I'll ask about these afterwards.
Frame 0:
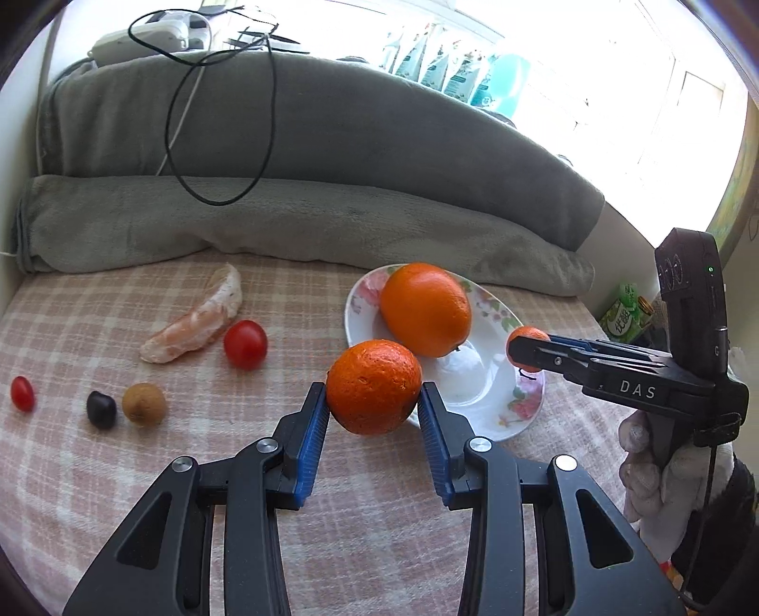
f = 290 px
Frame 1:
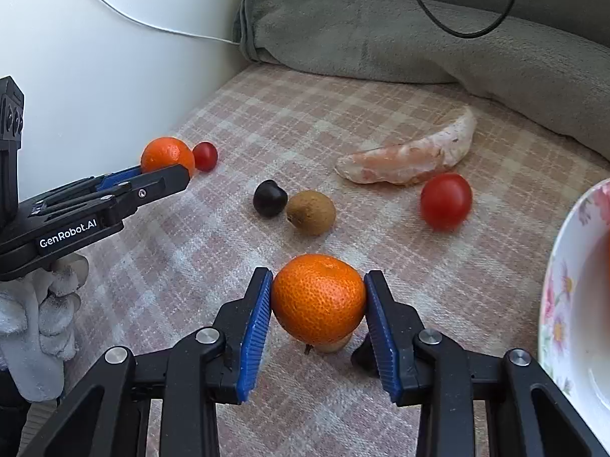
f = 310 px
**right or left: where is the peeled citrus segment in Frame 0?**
left

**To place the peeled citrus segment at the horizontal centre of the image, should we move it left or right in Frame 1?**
left

